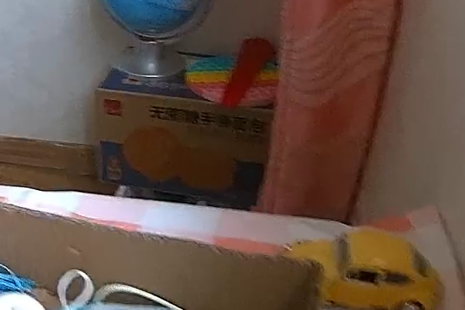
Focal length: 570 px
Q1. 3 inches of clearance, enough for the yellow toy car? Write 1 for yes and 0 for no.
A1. 1

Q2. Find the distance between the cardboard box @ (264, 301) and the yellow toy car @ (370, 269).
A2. 3.2 inches

